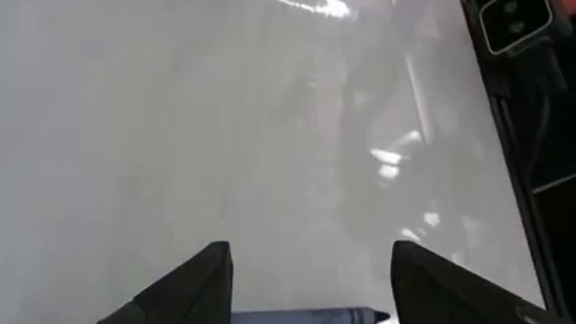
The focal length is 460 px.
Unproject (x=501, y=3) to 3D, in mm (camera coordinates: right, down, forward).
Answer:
(155, -115, 347)

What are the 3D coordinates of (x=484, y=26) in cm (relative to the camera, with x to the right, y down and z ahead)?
(14.7, -10.1, 35.7)

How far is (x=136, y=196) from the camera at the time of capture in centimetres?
16.0

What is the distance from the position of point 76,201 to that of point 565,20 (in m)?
0.317

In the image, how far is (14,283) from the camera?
0.409 ft

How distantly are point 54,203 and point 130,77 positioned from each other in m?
0.062

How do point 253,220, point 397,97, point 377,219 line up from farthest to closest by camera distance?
point 397,97 > point 377,219 > point 253,220

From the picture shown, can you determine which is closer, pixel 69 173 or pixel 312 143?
pixel 69 173

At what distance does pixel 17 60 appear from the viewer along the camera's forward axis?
154 millimetres

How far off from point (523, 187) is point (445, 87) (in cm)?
8.9

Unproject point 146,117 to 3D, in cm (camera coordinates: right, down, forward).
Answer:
(-5.5, -1.7, 17.7)

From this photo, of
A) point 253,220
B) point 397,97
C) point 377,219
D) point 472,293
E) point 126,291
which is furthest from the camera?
point 397,97

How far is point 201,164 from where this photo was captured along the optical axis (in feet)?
0.606

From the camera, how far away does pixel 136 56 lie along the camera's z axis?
18.7 centimetres

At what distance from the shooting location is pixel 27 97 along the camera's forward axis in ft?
0.494

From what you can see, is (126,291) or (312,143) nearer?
(126,291)

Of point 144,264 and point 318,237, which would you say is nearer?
point 144,264

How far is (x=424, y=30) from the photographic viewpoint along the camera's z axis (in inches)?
14.13

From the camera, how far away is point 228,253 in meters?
0.103

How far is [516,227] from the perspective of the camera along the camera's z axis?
32.4cm

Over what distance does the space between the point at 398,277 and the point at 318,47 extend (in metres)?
0.196

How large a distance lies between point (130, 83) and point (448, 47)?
271mm

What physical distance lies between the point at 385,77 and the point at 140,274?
21.7cm
